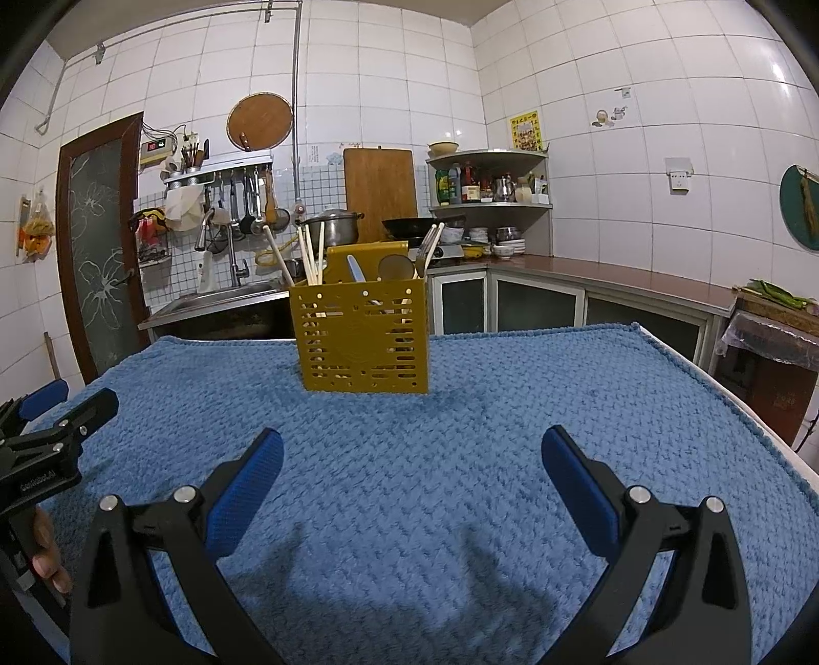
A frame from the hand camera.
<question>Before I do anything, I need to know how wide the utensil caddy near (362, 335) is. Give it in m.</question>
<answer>about 0.151 metres</answer>
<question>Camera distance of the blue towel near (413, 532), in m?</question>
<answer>about 0.176 metres</answer>
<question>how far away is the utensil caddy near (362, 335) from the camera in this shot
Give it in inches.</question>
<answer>about 13.4 inches</answer>
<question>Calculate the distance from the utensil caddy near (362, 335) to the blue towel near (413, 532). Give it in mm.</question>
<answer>about 215 millimetres</answer>
